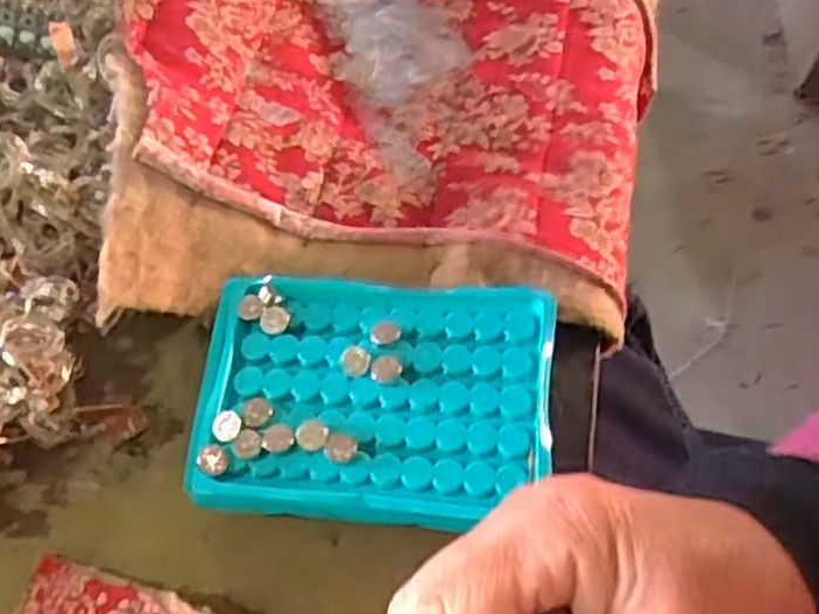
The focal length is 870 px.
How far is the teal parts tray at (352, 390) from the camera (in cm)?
33.9
